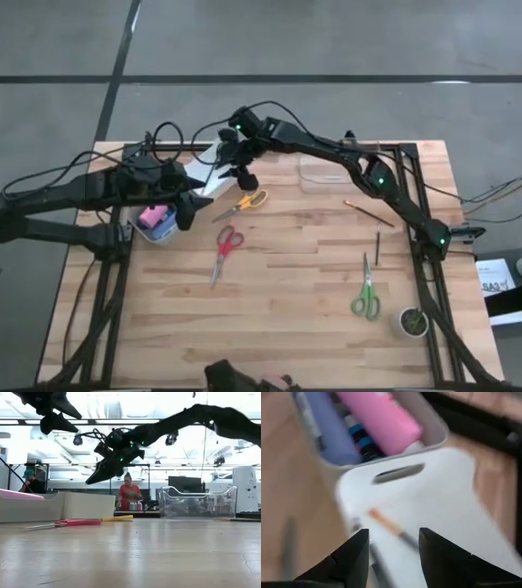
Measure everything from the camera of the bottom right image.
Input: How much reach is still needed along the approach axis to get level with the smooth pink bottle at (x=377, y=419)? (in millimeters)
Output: About 165 mm
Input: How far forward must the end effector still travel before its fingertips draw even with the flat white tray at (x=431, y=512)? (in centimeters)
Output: About 14.1 cm
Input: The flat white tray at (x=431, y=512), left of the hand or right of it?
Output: Right
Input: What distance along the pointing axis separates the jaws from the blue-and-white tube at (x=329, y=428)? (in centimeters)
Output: About 15.7 cm
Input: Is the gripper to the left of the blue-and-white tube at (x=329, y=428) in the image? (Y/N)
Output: N
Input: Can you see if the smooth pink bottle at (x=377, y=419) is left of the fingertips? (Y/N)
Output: Y
